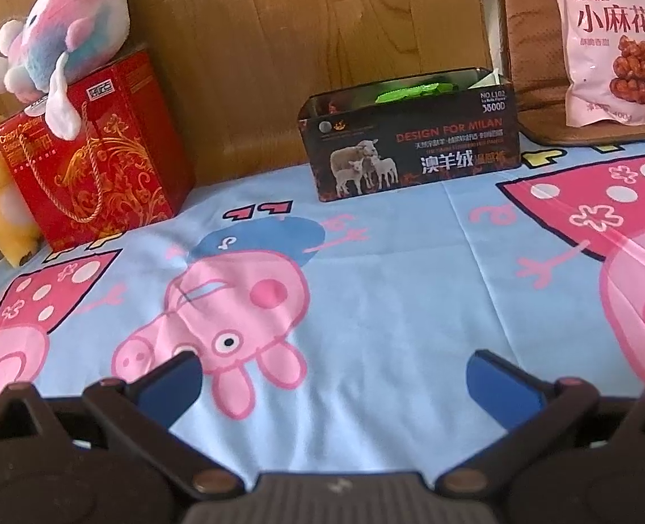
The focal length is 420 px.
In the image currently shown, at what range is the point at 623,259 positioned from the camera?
0.23 m

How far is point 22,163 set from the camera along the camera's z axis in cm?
42.4

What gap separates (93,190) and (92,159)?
5.3 centimetres

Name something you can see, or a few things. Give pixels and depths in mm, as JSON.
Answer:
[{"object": "red gift bag", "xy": [97, 156], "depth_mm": 431}, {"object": "brown cushion", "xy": [527, 36], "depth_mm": 424}, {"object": "black open box", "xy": [415, 145], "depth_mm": 367}, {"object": "green packet", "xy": [415, 93], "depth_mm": 381}, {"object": "pink-blue plush", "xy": [63, 25], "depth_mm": 322}, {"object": "large pink snack bag", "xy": [624, 36], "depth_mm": 324}]

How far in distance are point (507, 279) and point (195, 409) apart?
0.21 m

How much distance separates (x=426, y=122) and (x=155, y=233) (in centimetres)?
30.5

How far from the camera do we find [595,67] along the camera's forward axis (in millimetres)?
363

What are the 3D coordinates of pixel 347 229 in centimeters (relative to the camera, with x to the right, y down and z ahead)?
(2.1, -2.7, 35.0)

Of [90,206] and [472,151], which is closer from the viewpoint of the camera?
[472,151]

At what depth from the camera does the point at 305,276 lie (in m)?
0.32

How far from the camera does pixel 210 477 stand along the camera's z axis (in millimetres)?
61

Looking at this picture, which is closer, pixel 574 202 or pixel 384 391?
pixel 384 391

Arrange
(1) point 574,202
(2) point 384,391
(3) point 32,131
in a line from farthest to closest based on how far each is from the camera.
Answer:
(3) point 32,131 → (1) point 574,202 → (2) point 384,391

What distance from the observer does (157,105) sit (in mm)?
468

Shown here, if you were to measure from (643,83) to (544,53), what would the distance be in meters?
0.14

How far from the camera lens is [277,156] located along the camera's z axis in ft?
1.76

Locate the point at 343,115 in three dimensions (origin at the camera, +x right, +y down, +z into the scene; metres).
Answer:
(0.018, -0.129, 0.357)

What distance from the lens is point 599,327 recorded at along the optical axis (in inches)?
7.93
